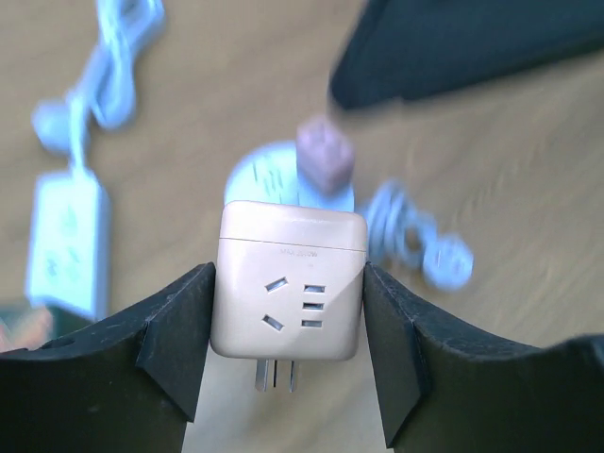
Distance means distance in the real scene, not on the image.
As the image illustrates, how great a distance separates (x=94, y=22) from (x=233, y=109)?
20.9cm

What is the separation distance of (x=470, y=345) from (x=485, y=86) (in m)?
0.057

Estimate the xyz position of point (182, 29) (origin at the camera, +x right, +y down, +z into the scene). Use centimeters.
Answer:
(-14.0, -23.2, 42.0)

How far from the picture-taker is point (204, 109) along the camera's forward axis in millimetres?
373

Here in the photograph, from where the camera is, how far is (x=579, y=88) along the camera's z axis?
41.3 cm

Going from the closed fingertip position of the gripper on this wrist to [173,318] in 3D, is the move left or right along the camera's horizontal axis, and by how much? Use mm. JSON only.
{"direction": "left", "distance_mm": 30}

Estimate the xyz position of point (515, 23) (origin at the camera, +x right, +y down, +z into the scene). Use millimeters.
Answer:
(45, -44, 78)

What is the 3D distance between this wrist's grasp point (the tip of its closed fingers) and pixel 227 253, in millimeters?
28

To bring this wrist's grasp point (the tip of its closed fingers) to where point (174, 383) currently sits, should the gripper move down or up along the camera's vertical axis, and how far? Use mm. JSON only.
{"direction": "down", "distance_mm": 25}

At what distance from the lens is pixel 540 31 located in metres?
0.076

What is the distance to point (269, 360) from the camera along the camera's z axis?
14.5cm

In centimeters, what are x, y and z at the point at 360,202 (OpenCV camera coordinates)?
(5.0, -2.7, 33.6)

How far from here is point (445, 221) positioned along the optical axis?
0.332 metres

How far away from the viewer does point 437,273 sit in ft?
0.940

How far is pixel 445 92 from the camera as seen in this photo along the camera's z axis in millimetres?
88

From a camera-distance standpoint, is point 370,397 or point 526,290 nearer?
point 370,397

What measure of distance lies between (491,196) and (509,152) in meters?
0.060

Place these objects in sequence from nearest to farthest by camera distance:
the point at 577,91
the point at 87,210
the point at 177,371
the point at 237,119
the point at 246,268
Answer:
the point at 177,371, the point at 246,268, the point at 87,210, the point at 237,119, the point at 577,91

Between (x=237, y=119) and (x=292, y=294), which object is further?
(x=237, y=119)

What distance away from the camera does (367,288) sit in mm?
137

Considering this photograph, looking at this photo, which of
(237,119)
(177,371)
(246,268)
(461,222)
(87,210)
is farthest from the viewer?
(237,119)

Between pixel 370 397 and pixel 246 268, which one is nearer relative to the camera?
pixel 246 268

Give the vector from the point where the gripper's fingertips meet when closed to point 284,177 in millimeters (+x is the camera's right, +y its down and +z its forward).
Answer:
(-11, -61, 158)

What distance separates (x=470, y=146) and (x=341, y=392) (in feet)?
0.872

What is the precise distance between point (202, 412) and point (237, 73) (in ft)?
1.079

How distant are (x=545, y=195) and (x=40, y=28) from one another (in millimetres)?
563

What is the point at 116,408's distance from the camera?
0.231ft
